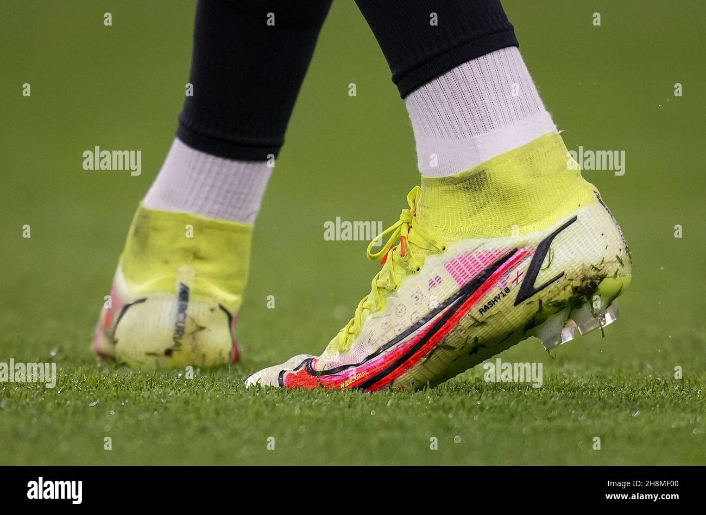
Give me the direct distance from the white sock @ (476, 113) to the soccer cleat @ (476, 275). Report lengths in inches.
approximately 4.5 inches
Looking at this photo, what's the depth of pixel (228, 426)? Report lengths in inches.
approximately 35.1 inches
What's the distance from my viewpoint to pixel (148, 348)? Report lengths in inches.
approximately 46.2 inches
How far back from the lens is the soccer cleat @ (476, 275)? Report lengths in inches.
approximately 38.5 inches
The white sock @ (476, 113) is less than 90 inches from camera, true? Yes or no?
yes
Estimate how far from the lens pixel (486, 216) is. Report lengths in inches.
approximately 38.7 inches
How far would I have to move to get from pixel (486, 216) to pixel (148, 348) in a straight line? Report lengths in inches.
approximately 13.7 inches
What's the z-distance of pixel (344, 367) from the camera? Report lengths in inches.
approximately 40.0 inches
